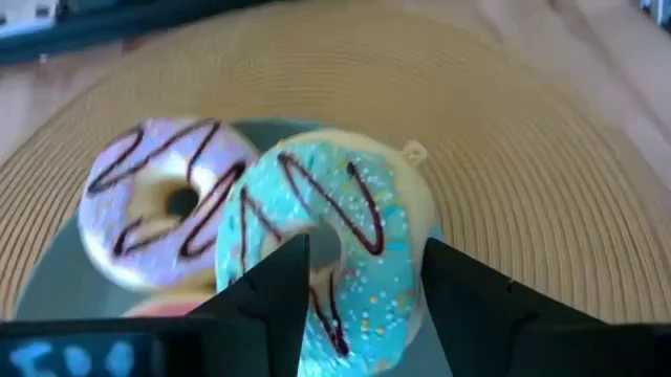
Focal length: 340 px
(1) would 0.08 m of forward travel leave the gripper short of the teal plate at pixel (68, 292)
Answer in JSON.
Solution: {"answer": false}
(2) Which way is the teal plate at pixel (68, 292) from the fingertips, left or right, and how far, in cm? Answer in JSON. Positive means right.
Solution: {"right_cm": -15.5}
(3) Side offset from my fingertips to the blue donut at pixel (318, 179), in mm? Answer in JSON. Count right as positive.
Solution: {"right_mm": -17}
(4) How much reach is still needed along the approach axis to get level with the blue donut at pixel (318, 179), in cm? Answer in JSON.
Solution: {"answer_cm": 0.7}
